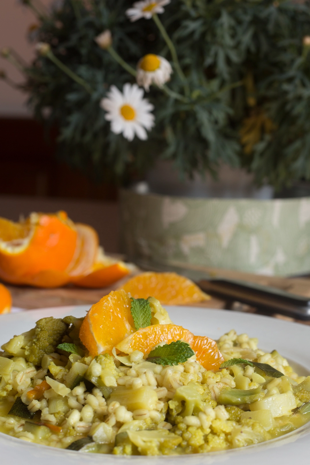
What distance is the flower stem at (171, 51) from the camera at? 67.6 cm
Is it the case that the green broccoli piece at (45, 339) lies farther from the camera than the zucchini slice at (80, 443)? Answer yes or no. yes
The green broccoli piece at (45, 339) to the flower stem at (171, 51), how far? 34.9 cm
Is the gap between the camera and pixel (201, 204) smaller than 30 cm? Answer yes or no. no
